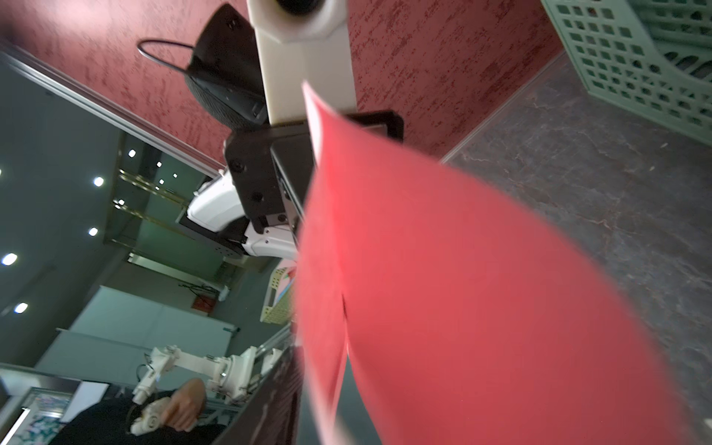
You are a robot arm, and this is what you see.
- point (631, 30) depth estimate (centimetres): 23.8
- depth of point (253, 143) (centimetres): 12.7
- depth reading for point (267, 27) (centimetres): 9.2
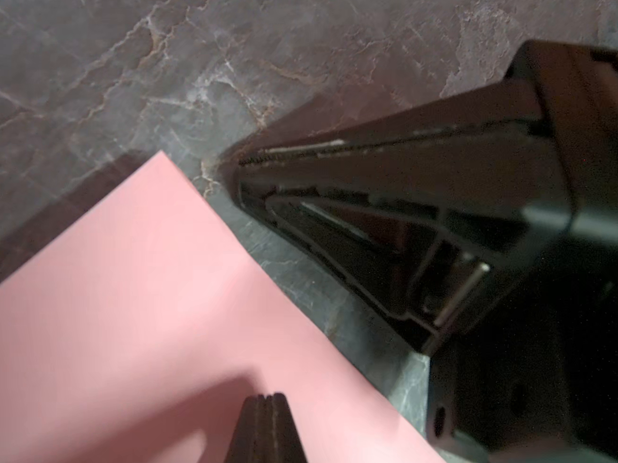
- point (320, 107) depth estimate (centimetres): 13.8
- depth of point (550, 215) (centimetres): 6.3
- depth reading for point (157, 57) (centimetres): 11.0
